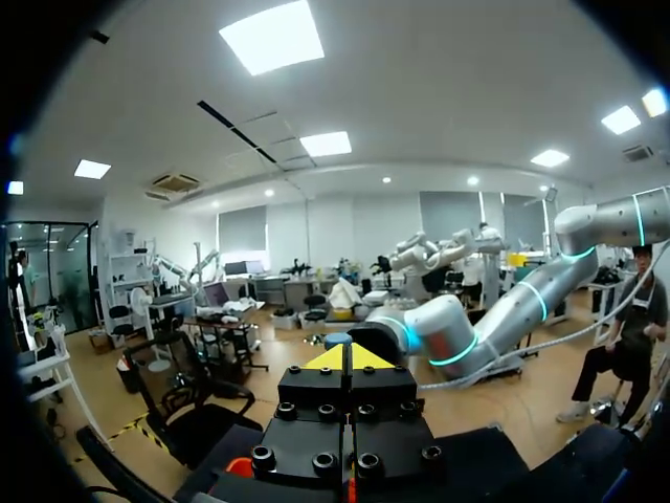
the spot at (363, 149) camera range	290.4 cm
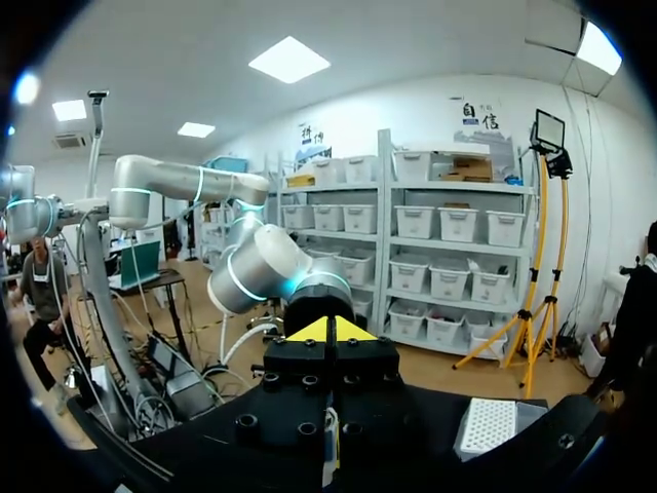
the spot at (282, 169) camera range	220.0 cm
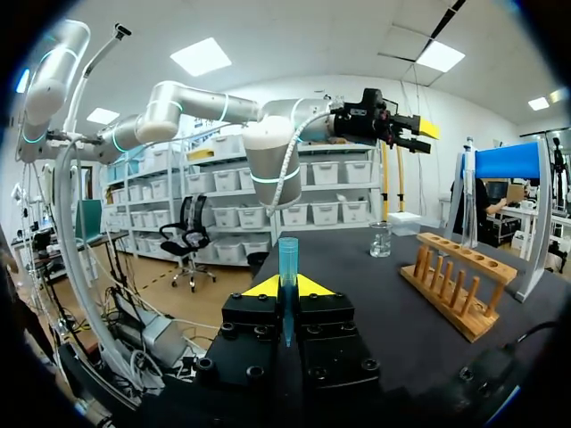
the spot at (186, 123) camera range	254.1 cm
